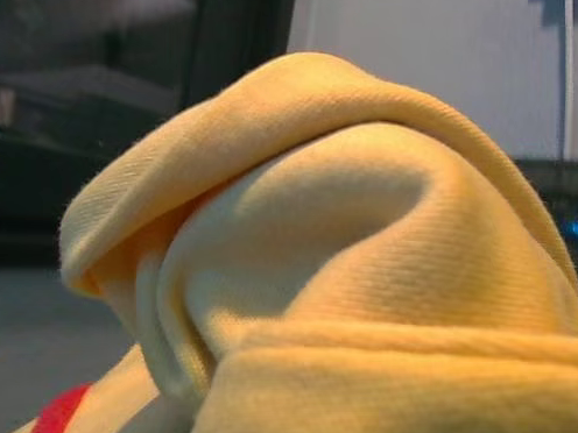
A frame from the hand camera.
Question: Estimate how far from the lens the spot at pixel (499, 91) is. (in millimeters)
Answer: 551 millimeters.

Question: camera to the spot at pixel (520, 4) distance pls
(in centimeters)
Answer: 54.8 centimeters.

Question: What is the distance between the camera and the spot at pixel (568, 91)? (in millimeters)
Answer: 491 millimeters.

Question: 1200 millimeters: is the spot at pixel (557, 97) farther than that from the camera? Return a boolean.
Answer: False

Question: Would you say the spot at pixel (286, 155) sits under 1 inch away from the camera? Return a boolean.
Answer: False

